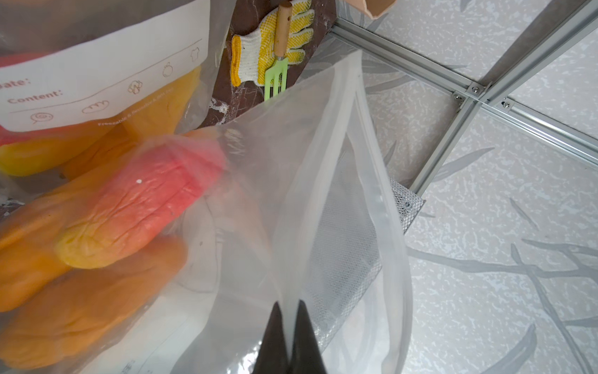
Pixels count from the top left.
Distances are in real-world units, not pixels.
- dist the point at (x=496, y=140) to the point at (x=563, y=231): 8.2 in
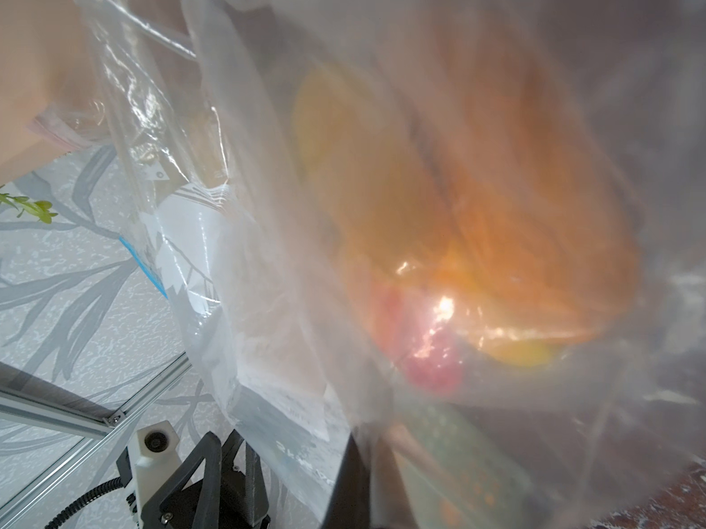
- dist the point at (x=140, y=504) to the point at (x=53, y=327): 16.5 in
